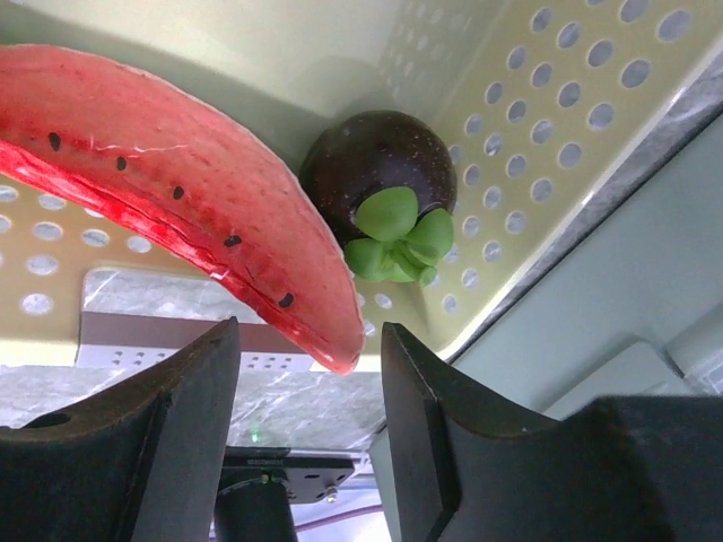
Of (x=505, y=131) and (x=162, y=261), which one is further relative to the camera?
(x=505, y=131)

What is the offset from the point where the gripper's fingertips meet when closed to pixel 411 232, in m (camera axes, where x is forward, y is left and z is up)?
(0.032, -0.034, 0.032)

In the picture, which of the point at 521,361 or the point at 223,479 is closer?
the point at 521,361

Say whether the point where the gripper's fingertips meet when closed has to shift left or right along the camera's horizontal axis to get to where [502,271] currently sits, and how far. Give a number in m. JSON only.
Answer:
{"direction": "right", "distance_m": 0.069}

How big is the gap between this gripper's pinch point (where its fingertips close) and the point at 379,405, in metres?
0.276

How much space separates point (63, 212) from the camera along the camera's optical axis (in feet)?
0.536

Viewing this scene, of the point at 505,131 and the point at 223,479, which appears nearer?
the point at 505,131

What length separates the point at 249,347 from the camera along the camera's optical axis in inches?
6.51

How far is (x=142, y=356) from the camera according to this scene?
146 mm

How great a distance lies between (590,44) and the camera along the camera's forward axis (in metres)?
0.169

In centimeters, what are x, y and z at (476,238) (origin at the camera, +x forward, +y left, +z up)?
(20.2, -4.6, 1.3)

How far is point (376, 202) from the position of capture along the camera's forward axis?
17.2 cm

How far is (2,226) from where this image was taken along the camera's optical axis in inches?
5.80

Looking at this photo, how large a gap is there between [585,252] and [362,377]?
0.175m

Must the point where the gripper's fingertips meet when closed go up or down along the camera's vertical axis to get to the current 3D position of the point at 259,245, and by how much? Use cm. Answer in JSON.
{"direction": "up", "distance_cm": 2.6}

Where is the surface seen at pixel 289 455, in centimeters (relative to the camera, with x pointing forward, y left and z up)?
(41.5, 6.2, -15.8)

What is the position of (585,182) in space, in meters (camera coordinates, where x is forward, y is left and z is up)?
(0.168, -0.075, 0.030)

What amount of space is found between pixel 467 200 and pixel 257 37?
0.341 ft

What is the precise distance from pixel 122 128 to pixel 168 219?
0.032 metres

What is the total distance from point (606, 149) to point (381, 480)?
341mm

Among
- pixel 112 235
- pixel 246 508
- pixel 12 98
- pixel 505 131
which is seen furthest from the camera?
pixel 246 508

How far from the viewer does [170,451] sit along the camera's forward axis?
0.081 metres

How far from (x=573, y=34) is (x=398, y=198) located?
84 mm

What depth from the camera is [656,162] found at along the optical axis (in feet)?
1.005

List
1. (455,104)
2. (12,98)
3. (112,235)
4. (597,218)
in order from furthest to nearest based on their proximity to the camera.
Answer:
1. (597,218)
2. (455,104)
3. (112,235)
4. (12,98)

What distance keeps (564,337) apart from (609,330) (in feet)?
0.093

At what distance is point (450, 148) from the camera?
0.724 ft
